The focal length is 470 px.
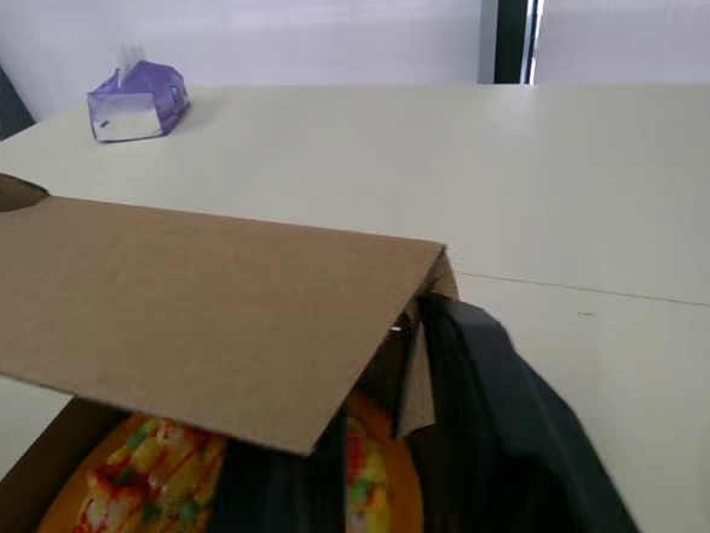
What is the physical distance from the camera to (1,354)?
2.91 inches

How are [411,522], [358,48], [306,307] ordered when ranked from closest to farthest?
1. [306,307]
2. [411,522]
3. [358,48]

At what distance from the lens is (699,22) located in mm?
654

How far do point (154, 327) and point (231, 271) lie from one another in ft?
0.058

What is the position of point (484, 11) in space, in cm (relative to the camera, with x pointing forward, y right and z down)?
(72.9, 20.1, -39.6)

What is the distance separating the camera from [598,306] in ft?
1.006

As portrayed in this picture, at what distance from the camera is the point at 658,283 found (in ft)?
1.043

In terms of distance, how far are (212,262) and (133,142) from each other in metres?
0.636

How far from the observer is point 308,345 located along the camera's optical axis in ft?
0.227

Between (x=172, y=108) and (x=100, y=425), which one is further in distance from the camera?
(x=172, y=108)

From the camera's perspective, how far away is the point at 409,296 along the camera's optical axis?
8.0cm

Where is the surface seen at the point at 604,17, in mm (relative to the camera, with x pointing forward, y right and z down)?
(691, 367, -366)

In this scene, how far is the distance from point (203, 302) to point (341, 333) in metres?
0.026

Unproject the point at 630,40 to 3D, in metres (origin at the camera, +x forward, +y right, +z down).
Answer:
(0.695, 0.407, -0.334)

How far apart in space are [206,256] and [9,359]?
0.037m

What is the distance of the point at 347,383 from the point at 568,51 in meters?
0.828

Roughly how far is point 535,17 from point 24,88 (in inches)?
45.47

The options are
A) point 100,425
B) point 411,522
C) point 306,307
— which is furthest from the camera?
point 100,425

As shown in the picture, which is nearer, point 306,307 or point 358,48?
point 306,307

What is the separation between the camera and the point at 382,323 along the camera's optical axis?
7.4cm

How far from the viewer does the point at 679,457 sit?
224 millimetres

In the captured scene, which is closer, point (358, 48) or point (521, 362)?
point (521, 362)

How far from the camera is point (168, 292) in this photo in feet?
0.280
